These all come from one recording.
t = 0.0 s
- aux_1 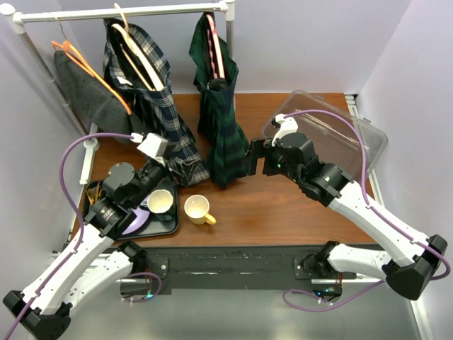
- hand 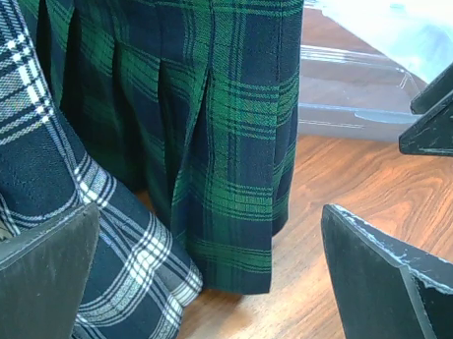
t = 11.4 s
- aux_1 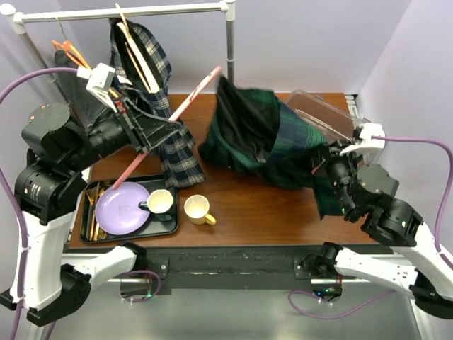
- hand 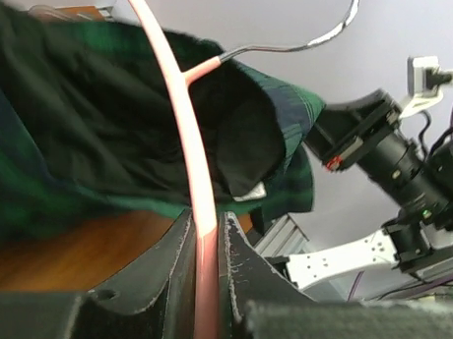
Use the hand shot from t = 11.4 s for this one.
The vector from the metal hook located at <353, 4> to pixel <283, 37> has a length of 17 cm.
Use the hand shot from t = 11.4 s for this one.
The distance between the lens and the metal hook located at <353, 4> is 70 cm.
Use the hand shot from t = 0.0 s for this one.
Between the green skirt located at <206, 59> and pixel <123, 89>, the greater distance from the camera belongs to pixel <123, 89>.
